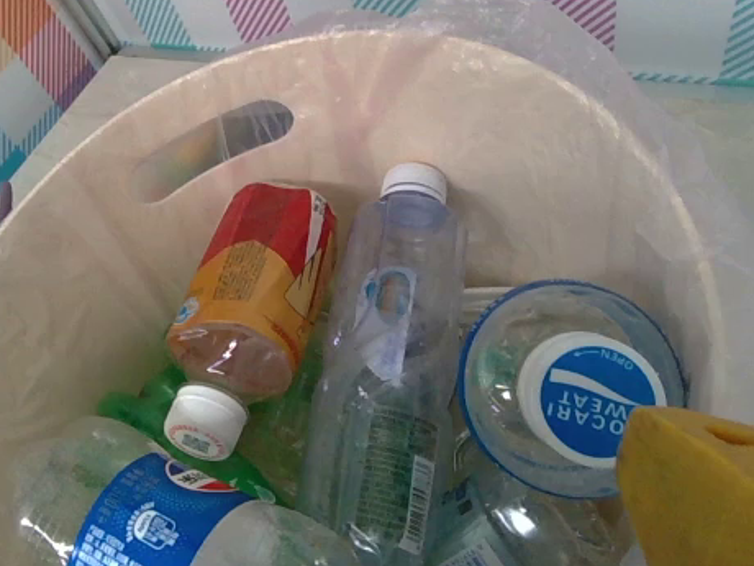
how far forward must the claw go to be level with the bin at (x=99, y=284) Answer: 7.6 inches
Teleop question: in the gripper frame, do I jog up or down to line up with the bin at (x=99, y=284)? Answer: down
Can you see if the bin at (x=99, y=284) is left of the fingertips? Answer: yep
